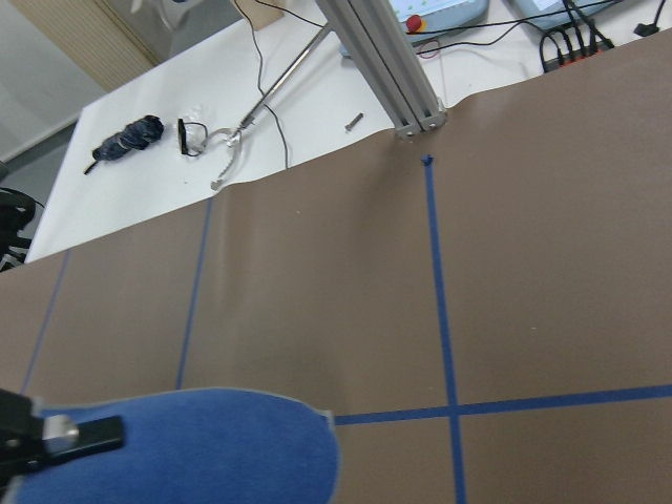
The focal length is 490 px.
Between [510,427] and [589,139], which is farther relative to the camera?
[589,139]

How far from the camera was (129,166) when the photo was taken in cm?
127.2

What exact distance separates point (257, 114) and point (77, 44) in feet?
6.417

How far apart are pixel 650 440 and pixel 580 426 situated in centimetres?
5.4

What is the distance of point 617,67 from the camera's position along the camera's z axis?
0.568m

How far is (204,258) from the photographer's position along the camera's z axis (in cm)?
79.9

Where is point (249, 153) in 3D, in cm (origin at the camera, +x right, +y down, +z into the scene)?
(-18.8, -20.7, 103.7)

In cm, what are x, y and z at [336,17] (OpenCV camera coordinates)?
(-0.1, -24.9, 51.8)

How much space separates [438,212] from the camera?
60.8 cm

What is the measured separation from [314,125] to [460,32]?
1.042 ft

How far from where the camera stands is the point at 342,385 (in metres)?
0.571

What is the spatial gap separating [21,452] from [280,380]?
1.308 feet

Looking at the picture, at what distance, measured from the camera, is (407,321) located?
1.852ft

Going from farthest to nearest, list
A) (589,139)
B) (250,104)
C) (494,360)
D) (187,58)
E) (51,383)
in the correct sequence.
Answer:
(187,58), (250,104), (51,383), (589,139), (494,360)

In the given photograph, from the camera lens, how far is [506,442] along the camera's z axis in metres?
0.458

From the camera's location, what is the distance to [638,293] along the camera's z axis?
45.7 centimetres

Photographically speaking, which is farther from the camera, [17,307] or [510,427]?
[17,307]

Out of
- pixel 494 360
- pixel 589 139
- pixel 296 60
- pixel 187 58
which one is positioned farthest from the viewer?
pixel 187 58

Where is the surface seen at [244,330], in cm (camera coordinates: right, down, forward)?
(-13.2, 11.3, 68.7)

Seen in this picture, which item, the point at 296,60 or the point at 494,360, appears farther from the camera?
the point at 296,60

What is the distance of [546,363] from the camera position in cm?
47.1

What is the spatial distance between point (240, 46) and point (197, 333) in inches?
32.78

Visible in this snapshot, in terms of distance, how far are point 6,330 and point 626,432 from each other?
1124mm
